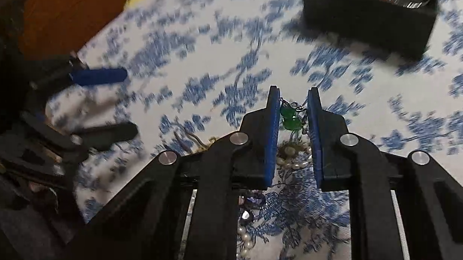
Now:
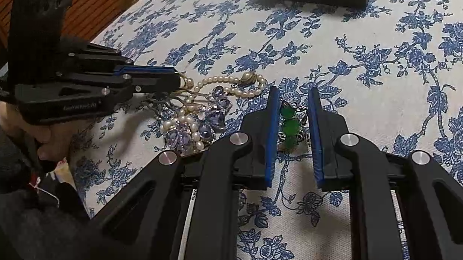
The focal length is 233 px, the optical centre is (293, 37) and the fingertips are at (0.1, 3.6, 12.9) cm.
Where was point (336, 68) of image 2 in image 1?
[389, 140]
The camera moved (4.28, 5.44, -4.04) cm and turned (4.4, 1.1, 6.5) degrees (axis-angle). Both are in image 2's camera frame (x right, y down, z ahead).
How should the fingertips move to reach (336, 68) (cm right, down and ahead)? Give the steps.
In image 1: (389, 140)
Lens distortion: too large to triangulate
Depth ≈ 18.5 cm
Right of the camera = (x − centre x) × depth / focal length = (336 − 293) × 18.5 / 233 = 3.4 cm
Down from the camera = (y − centre y) × depth / focal length = (68 − 37) × 18.5 / 233 = 2.5 cm
Offset = (right, down, depth) − fingertips = (3.4, 2.5, 18.5) − (0.1, 3.6, 12.9) = (3.3, -1.1, 5.6) cm
Between the fingers? no
